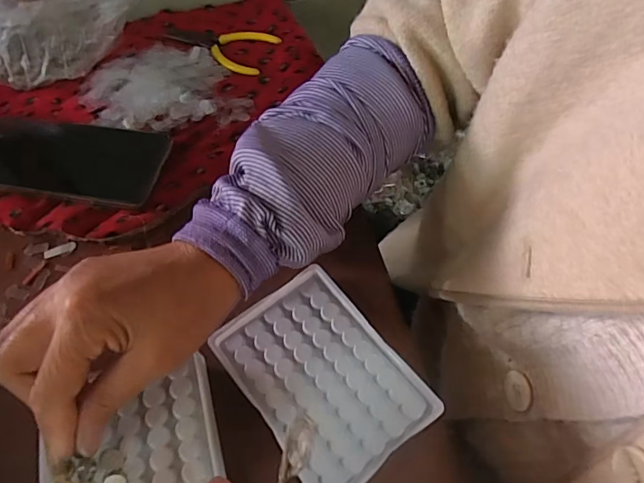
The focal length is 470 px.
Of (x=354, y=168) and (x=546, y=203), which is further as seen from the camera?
(x=354, y=168)

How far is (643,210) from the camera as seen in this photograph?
0.687 ft

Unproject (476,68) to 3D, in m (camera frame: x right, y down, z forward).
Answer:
(0.097, -0.109, 0.295)

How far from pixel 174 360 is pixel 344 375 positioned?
11.4cm

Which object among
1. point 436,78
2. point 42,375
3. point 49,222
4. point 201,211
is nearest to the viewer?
point 42,375

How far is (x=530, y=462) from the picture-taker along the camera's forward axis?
0.995 feet

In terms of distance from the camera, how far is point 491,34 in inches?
10.79

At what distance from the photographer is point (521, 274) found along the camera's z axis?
270 mm

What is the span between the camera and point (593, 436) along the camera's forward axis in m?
0.26

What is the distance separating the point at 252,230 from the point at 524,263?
0.506 ft

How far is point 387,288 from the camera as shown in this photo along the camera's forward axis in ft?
1.14

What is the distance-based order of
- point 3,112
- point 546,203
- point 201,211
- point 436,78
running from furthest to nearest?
point 3,112 > point 436,78 > point 201,211 > point 546,203

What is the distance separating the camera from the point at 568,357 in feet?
0.88

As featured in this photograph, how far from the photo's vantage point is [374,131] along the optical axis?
30.2 centimetres

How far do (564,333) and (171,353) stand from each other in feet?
0.70

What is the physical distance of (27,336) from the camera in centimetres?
23.7

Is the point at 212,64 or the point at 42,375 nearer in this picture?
the point at 42,375

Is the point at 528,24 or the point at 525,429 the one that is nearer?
the point at 528,24

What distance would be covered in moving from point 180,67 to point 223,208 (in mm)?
247

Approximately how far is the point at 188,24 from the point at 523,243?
1.378ft

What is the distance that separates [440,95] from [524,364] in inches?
7.34

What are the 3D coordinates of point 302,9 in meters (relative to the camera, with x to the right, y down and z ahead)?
(-0.023, -0.279, 0.557)

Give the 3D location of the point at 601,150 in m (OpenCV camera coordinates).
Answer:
(0.131, -0.043, 0.225)
